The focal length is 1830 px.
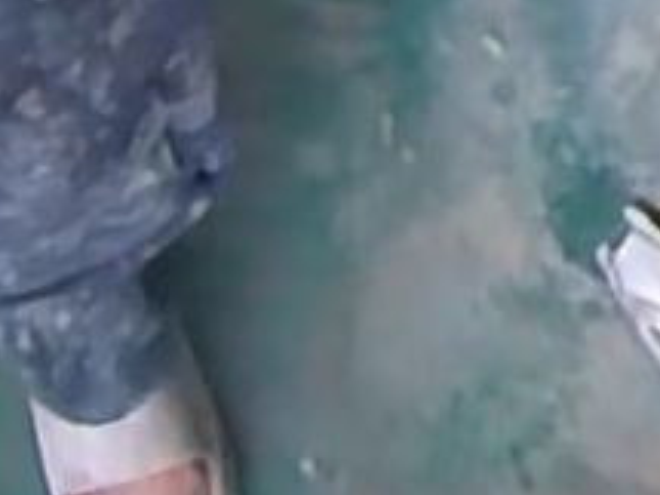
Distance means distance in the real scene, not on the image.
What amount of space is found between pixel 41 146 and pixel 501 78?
704mm

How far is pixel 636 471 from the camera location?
1226 millimetres

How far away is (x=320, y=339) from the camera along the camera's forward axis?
4.056ft

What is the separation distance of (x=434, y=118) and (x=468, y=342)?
0.527 ft

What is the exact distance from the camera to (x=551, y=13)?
4.274 ft

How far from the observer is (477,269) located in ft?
4.131

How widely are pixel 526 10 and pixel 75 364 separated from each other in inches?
18.05

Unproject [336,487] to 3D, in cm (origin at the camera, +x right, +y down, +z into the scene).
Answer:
(0.4, 15.9, 121.5)

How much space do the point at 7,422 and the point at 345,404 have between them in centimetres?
22.9

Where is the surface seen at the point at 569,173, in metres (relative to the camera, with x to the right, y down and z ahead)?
(0.167, -0.051, 1.275)

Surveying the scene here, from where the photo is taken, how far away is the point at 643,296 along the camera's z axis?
78.4 cm

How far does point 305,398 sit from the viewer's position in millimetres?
1222

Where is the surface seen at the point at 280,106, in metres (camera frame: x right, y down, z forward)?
(-0.034, -0.098, 1.279)

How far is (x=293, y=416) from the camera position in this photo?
1.218 meters

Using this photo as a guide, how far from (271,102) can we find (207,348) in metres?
0.184

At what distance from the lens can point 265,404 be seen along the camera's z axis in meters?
1.216

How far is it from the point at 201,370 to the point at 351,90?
23.1cm

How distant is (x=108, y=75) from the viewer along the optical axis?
0.628 m
